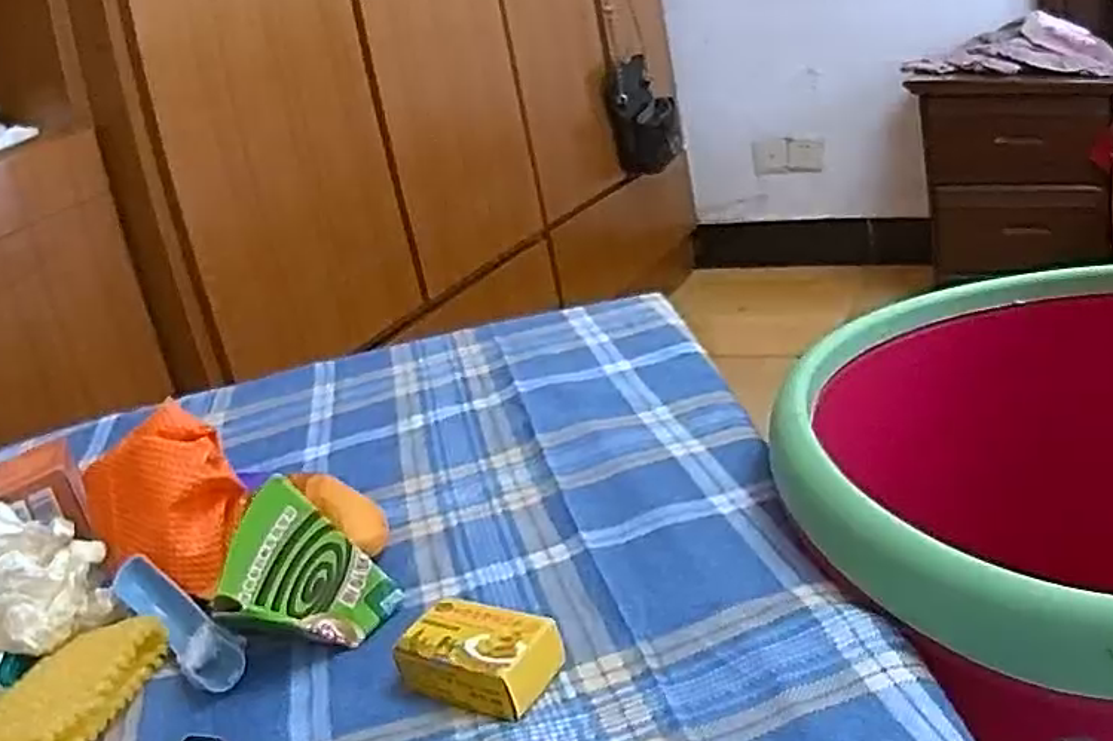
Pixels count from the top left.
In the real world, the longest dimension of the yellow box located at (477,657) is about 1.8 inches.
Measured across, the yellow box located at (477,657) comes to 1.2 inches.
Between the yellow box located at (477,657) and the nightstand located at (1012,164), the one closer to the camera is the yellow box.
